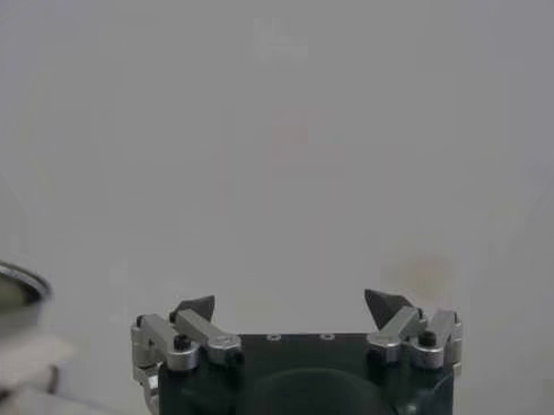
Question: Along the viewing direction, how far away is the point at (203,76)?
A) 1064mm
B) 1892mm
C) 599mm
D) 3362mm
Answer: C

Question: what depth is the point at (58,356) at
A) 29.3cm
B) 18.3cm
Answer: A

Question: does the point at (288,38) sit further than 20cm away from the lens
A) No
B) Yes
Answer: B

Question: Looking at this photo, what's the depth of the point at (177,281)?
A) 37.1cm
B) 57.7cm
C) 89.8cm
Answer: B

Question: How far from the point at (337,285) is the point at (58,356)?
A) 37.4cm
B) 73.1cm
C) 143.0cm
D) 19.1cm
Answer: A

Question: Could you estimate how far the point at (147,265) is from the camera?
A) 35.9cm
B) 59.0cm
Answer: B

